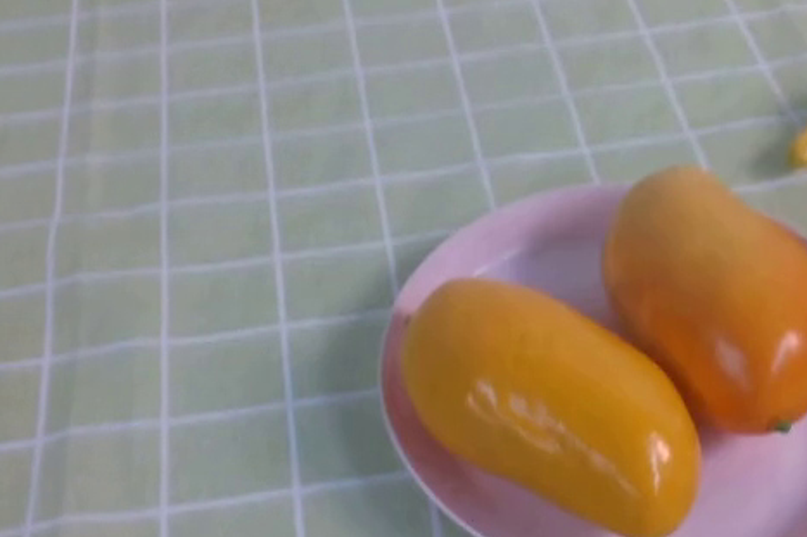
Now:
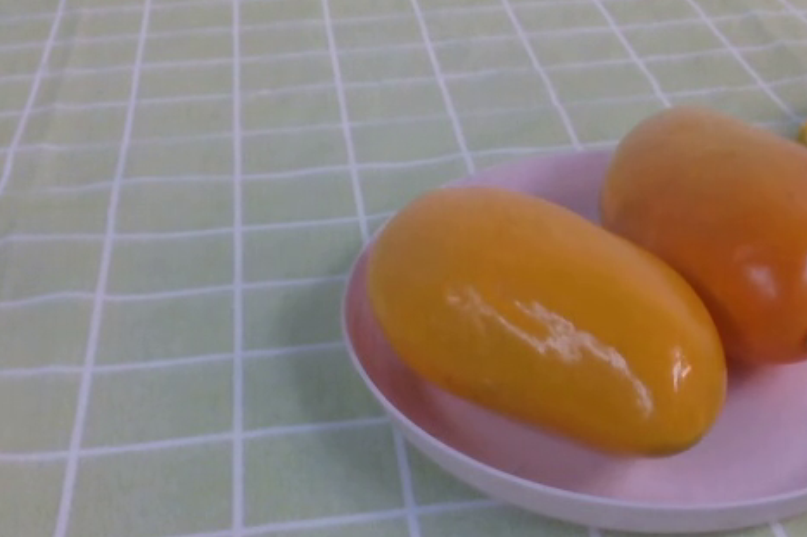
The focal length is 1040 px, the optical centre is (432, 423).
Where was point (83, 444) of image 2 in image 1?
[170, 501]
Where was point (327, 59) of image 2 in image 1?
[345, 34]
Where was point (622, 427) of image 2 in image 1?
[612, 522]
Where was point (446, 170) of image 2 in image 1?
[463, 181]
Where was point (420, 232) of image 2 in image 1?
[444, 336]
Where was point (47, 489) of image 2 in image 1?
out of view
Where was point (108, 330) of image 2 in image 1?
[175, 379]
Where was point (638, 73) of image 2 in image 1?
[645, 50]
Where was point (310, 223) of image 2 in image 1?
[341, 250]
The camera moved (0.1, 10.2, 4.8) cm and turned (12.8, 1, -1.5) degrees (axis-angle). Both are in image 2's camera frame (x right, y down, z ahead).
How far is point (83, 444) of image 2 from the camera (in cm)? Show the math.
In image 1: (170, 501)
Lens distortion: small
Without the rotation = (170, 501) rotated by (-12.8, -1, 1.5) degrees = (134, 736)
Disparity in y = 736 - 444 = 292 px
Pixels from centre = 736 - 423 = 313 px
Depth = (focal length * move down - pixels from centre * move ahead) / disparity = (1040 * 10.2 - 313 * 4.8) / 292 = (10608 - 1502.4) / 292 = 9105.6 / 292 = 31.2 cm
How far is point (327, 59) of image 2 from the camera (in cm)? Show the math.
In image 1: (345, 34)
Lens distortion: small
Without the rotation = (345, 34) rotated by (-12.8, -1, 1.5) degrees = (339, 280)
Disparity in y = 280 - 59 = 221 px
Pixels from centre = 280 - 423 = -143 px
Depth = (focal length * move down - pixels from centre * move ahead) / disparity = (1040 * 10.2 - (-143) * 4.8) / 221 = (10608 - (-686.4)) / 221 = 11294.4 / 221 = 51.1 cm
